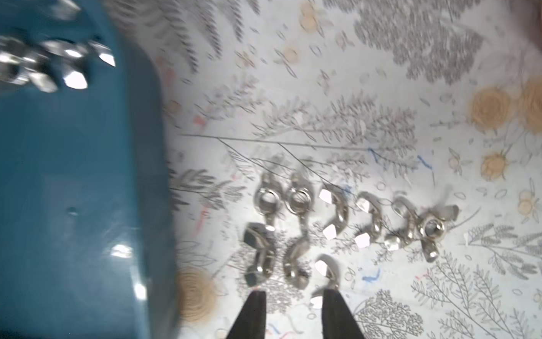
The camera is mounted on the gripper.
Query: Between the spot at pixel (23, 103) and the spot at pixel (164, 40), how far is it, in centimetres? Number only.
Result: 10.2
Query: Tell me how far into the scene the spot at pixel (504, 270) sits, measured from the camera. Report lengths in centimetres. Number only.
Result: 18.3
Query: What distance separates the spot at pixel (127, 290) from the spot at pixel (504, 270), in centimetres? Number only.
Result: 27.9
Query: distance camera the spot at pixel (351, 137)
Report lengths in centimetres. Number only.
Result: 17.9
